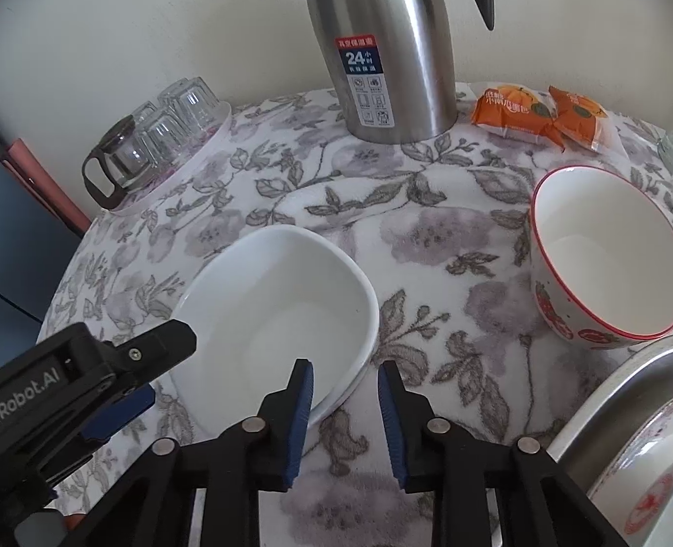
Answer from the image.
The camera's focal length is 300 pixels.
**quick q: pixel (267,534) under 30 cm from the cam?**
yes

**Is it pixel (197,60) or pixel (370,119) that's farther from the camera?**
pixel (197,60)

**How far is pixel (322,442) from me, looking through this camera?**
15.8 cm

**Camera-to-pixel (541,385) range?**
13.8 cm

**What's the distance from my viewpoint to pixel (550,228)?**
16.3 cm

